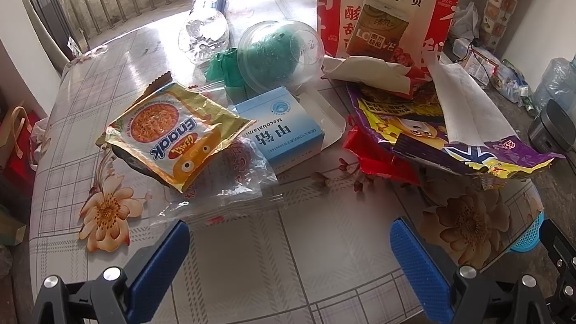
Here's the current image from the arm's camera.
the blue box at 285,134 grasp width: 7.6 cm
the blue box at 285,134 depth estimate: 20.5 cm
the snack packet at 172,129 depth (from camera): 18.5 cm
